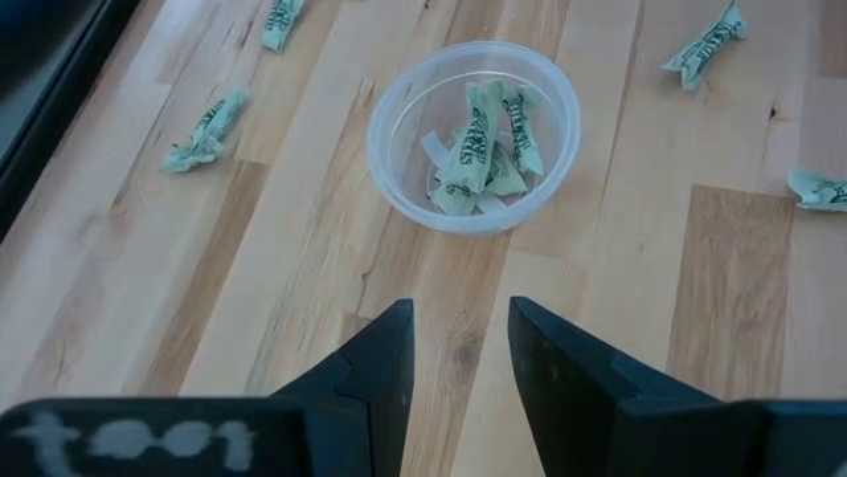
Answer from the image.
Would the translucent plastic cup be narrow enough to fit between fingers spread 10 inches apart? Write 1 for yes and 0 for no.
1

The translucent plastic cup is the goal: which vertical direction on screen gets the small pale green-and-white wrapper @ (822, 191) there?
up

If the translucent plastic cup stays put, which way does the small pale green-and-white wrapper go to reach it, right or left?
left

